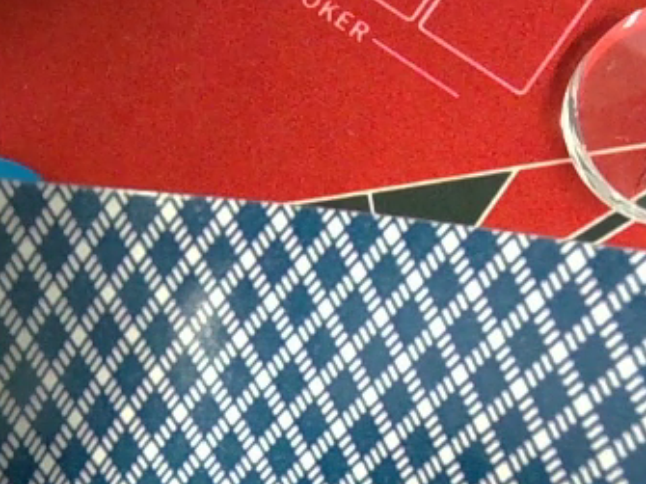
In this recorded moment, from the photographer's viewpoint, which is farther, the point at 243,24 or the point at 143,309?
the point at 243,24

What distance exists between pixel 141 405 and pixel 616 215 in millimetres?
191

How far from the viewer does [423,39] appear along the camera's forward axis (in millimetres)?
223

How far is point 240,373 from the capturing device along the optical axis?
54 mm

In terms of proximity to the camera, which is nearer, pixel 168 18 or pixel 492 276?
pixel 492 276

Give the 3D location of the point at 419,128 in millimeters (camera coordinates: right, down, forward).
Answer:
(26, -31, 218)

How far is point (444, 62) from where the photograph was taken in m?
0.222

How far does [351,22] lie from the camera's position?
8.76 inches

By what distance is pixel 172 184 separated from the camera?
21.1cm

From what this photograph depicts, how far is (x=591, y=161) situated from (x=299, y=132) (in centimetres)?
7.9

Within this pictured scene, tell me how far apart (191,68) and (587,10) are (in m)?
0.112

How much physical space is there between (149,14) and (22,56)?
0.039 meters

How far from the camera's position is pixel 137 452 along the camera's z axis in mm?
52

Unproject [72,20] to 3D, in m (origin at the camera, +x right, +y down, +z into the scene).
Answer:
(-0.072, -0.064, 0.217)

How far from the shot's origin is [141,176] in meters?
0.211

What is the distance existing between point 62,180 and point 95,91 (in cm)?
2.7

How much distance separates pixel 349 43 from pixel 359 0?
0.042 feet

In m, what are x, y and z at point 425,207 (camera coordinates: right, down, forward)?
(0.027, -0.009, 0.215)

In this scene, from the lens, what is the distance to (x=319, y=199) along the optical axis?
0.213 m

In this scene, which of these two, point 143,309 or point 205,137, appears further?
point 205,137

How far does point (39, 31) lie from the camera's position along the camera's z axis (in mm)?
216
